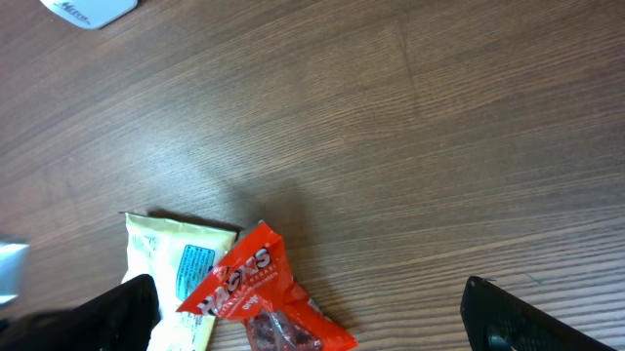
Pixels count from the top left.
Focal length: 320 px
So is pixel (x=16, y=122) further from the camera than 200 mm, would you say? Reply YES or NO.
YES

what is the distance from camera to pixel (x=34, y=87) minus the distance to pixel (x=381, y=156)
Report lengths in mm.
120 mm

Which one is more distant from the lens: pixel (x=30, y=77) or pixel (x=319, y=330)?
pixel (x=30, y=77)

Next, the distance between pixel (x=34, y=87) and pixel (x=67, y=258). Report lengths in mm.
236 mm

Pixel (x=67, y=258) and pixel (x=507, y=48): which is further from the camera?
pixel (x=67, y=258)

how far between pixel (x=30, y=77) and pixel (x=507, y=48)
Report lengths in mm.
571 mm

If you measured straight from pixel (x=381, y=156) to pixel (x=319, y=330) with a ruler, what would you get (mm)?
175 mm

